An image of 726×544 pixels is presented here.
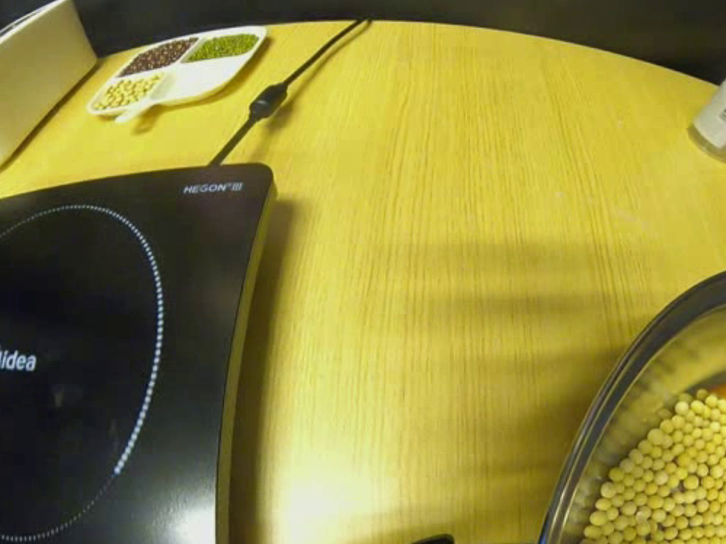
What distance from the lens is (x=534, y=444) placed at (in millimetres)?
200

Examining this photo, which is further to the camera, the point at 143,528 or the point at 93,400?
the point at 93,400

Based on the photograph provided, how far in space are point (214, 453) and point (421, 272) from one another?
153mm

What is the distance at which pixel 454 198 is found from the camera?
11.38 inches

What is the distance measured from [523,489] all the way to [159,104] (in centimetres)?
42.4

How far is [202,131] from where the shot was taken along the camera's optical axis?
1.119 feet

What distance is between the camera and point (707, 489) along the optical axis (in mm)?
120

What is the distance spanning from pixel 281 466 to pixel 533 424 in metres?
0.127

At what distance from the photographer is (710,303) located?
4.69 inches

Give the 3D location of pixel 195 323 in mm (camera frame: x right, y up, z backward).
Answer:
(-76, -22, -199)

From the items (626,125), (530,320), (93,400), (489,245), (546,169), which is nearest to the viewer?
(93,400)

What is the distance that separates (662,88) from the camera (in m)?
0.393

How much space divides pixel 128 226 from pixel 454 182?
198 mm

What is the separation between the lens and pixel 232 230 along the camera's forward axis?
225mm

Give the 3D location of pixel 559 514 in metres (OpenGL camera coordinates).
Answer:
(0.044, -0.062, -0.085)

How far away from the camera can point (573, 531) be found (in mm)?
121

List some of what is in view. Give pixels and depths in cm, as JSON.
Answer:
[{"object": "table", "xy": [427, 285], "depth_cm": 25.4}, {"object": "cooktop", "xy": [63, 402], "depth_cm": 18.2}]

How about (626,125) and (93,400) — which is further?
(626,125)
